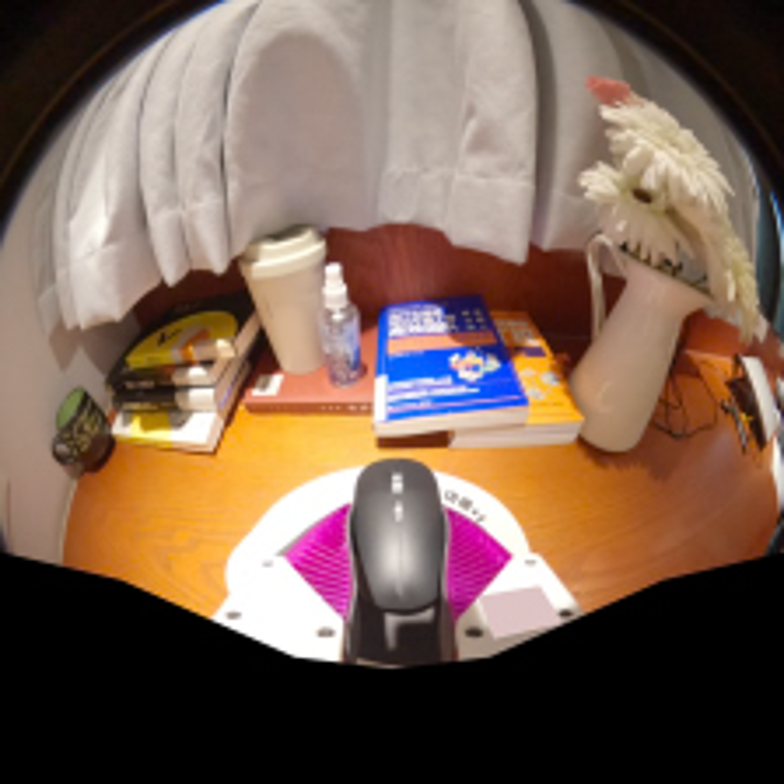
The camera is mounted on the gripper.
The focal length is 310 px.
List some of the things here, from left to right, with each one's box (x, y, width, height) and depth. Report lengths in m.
- yellow black book: [108, 290, 151, 98]; 0.323 m
- red book: [242, 326, 136, 90]; 0.344 m
- clear spray bottle: [322, 262, 38, 123]; 0.285 m
- blue book: [374, 294, 154, 144]; 0.322 m
- orange book: [452, 312, 132, 136]; 0.284 m
- white pitcher vase: [570, 234, 140, 218]; 0.253 m

